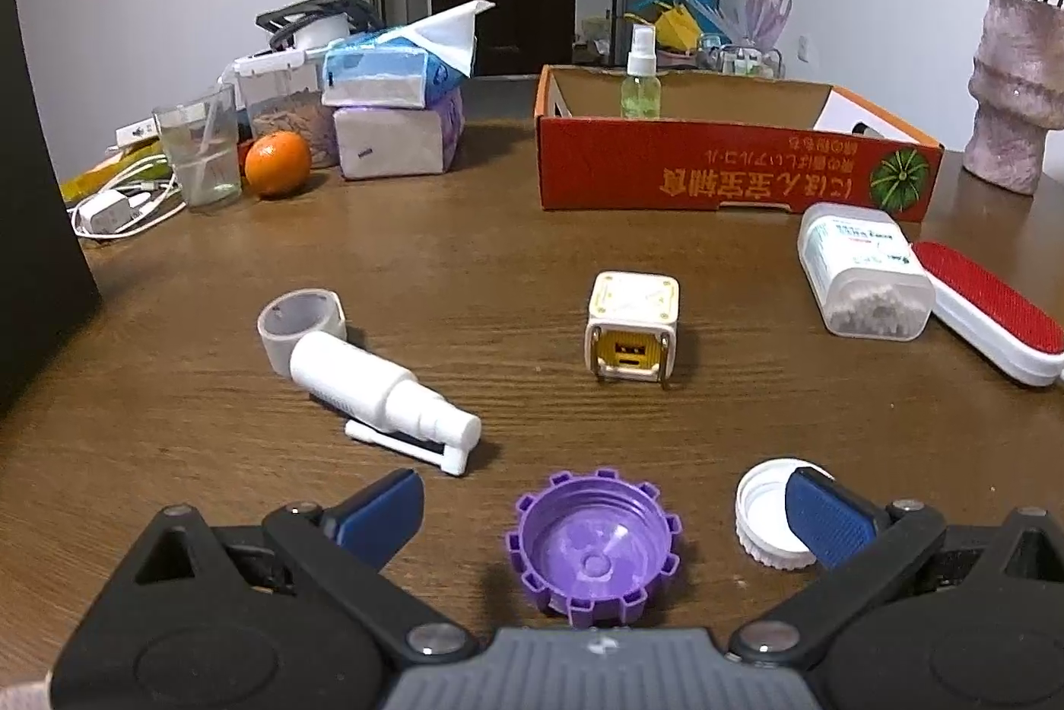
Q: How must the red cardboard box @ [732, 139] translate in the camera frame (left/right, up/down, forward/back) to arrive where the small cream cube-shaped gadget @ [631, 310] is? (in m) Use signs: + is right and down and forward.
A: (-0.079, 0.128, -0.135)
Q: is the small cream cube-shaped gadget narrow enough for a gripper opening of 0.02 m? (Y/N)
A: N
